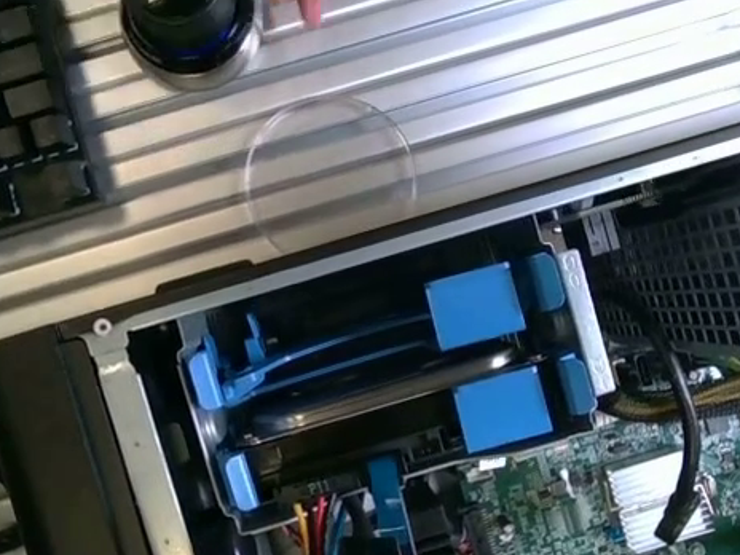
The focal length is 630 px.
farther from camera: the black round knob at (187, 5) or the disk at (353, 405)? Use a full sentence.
Comparing the disk at (353, 405) and the black round knob at (187, 5), the more distant object is the black round knob.
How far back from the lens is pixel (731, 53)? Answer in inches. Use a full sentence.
In this image, the depth of pixel (731, 53) is roughly 14.8 in.
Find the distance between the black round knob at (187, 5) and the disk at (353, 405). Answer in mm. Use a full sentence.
Measured point to point, the black round knob at (187, 5) and the disk at (353, 405) are 213 mm apart.
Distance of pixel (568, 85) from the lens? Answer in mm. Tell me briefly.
Along the camera's viewing axis, pixel (568, 85) is 369 mm out.
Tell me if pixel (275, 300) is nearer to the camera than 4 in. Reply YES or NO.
NO.
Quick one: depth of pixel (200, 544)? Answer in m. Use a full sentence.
Relative to the camera, pixel (200, 544) sits at a depth of 0.176 m.
